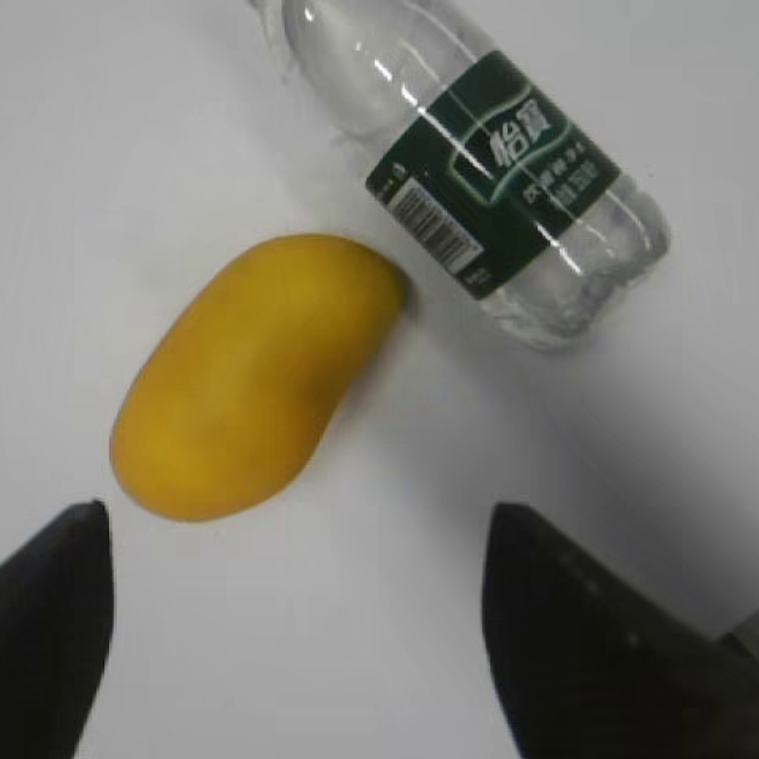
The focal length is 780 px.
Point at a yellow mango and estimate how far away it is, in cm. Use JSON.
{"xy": [230, 407], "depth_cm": 24.4}
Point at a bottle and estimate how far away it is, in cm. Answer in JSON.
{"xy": [500, 185], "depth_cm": 22.3}
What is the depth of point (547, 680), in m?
0.095
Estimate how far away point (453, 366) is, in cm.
28.5
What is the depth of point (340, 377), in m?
0.256
